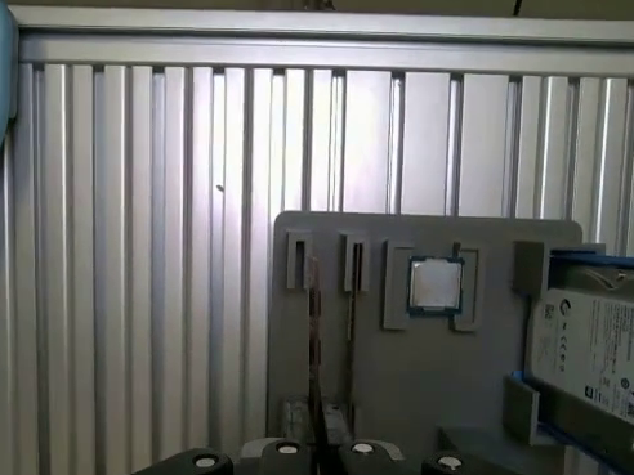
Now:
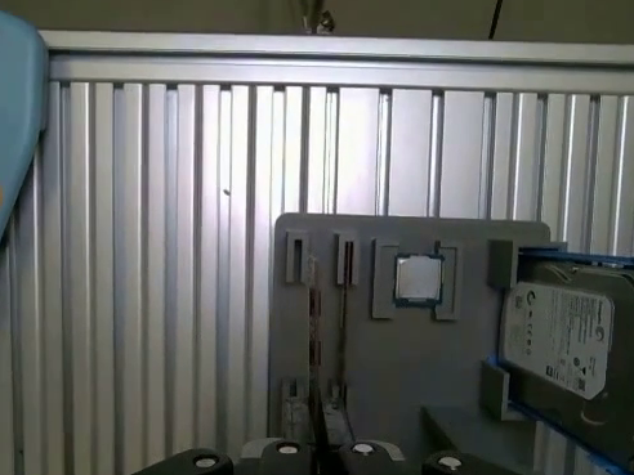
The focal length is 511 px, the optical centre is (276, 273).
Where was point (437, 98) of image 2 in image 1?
[455, 83]
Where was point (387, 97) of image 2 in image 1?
[399, 81]
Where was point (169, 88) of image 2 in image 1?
[155, 71]
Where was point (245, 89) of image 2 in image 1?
[241, 72]
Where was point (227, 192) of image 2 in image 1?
[220, 187]
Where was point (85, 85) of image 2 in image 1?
[61, 68]
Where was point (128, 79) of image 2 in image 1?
[109, 61]
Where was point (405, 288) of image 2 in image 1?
[420, 296]
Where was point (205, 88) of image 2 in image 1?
[196, 71]
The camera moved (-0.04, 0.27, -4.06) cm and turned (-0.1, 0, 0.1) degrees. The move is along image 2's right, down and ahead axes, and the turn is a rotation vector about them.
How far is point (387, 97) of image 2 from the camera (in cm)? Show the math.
Match in image 1: (399, 81)
Lens distortion: small
Without the rotation = (399, 81) rotated by (0.1, 0, -0.1) degrees = (399, 80)
Shift in y = 80 − 97 = -17 px
Pixels from centre = 80 − 273 = -193 px
Depth = (focal length × move down − pixels from centre × move ahead) / shift = (511 × 0.27 − (-193) × (-4.06)) / (-17) = (137.97 − 783.58) / (-17) = -645.61 / (-17) = 38.0 cm
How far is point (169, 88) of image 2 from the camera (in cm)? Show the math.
Match in image 1: (155, 71)
Lens distortion: small
Without the rotation = (155, 71) rotated by (0.1, 0, -0.1) degrees = (155, 70)
Shift in y = 70 − 88 = -18 px
Pixels from centre = 70 − 273 = -203 px
Depth = (focal length × move down − pixels from centre × move ahead) / shift = (511 × 0.27 − (-203) × (-4.06)) / (-18) = (137.97 − 824.18) / (-18) = -686.21 / (-18) = 38.1 cm
